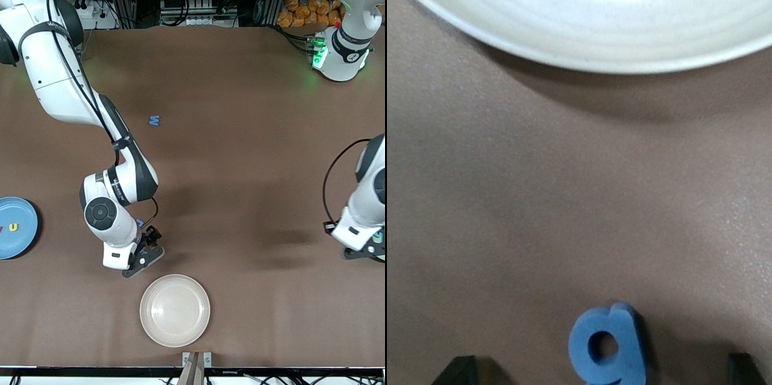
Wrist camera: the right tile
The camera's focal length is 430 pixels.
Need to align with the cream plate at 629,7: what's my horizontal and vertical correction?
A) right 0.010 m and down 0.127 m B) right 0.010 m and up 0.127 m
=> B
